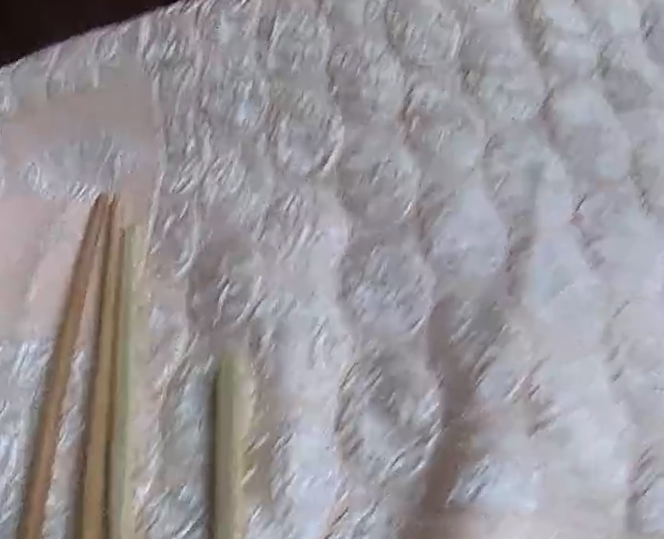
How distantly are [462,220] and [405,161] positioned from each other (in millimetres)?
34

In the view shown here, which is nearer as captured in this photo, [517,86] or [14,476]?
[14,476]

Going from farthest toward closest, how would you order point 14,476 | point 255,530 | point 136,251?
point 136,251, point 14,476, point 255,530

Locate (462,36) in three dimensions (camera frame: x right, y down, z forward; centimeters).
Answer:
(5.9, -10.1, 22.8)

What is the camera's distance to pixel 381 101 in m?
0.229

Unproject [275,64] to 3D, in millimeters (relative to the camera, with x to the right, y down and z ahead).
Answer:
(-19, -91, 242)

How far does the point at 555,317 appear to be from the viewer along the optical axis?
170 millimetres

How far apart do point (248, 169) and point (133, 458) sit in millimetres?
126

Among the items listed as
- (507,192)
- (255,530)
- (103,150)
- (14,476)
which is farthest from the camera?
(103,150)

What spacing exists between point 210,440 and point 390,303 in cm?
7.1

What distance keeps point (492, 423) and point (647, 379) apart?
5.3 cm

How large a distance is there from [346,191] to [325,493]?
116 mm

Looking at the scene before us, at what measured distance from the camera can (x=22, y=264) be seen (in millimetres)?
235

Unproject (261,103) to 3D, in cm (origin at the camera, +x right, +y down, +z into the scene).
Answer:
(-2.6, -7.2, 24.1)

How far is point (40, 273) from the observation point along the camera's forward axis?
0.228m

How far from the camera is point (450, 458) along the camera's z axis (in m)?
0.144

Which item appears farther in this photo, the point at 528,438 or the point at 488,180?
the point at 488,180

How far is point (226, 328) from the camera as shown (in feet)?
0.616

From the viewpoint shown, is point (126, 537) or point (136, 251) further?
point (136, 251)

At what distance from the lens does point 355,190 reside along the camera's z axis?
217 millimetres

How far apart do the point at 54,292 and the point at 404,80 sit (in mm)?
168

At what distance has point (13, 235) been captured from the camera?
250mm

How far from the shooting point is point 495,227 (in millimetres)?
195
